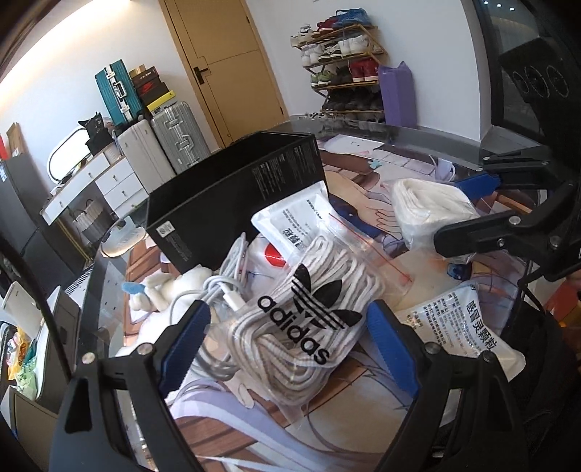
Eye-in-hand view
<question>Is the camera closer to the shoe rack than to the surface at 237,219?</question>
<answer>nope</answer>
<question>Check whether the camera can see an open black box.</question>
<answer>yep</answer>
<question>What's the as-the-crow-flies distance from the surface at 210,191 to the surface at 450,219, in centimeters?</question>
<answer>approx. 17.0 centimeters</answer>
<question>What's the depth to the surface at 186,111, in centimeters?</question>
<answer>approx. 142.9 centimeters</answer>
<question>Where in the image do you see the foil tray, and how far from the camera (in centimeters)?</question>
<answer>No foil tray in view, so I can't say.</answer>
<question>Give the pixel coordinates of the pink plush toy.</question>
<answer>I can't see the pink plush toy here.</answer>
